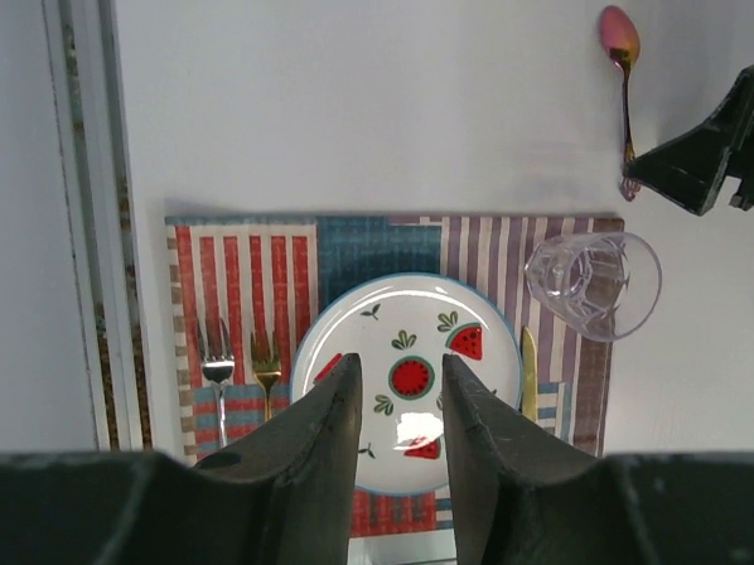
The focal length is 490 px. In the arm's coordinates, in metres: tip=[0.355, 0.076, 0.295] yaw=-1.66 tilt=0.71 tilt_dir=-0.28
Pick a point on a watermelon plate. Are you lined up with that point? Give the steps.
Watermelon plate: pixel (416, 378)
Spot straight below the gripper: (353, 269)
Error right in the picture: about 0.053 m
Error up in the picture: about -0.101 m
Picture right, in the arm's axes = (cos(yaw), sin(yaw)) = (cos(-1.66), sin(-1.66)) = (-0.089, -0.996)
Picture up, in the arm's axes = (-sin(yaw), cos(yaw)) = (0.996, -0.089)
Move = error right * picture right + error up * picture up = 0.053 * (-0.089, -0.996) + (-0.101) * (0.996, -0.089) = (-0.105, -0.044) m
New position = tip + move = (0.355, 0.076) + (-0.105, -0.044) = (0.250, 0.032) m
Length of the move = sqrt((-0.105)^2 + (-0.044)^2) = 0.114 m
Lined up (within 0.02 m)? 0.114 >= 0.02, so no
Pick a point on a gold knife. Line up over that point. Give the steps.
Gold knife: pixel (530, 372)
Spot straight below the gripper: (353, 269)
Error right in the picture: about 0.163 m
Error up in the picture: about -0.104 m
Picture right, in the arm's axes = (cos(yaw), sin(yaw)) = (cos(-1.66), sin(-1.66)) = (-0.089, -0.996)
Picture up, in the arm's axes = (-sin(yaw), cos(yaw)) = (0.996, -0.089)
Move = error right * picture right + error up * picture up = 0.163 * (-0.089, -0.996) + (-0.104) * (0.996, -0.089) = (-0.118, -0.153) m
New position = tip + move = (0.355, 0.076) + (-0.118, -0.153) = (0.237, -0.077) m
Length of the move = sqrt((-0.118)^2 + (-0.153)^2) = 0.193 m
Lined up before the move (within 0.02 m)? 0.193 >= 0.02, so no
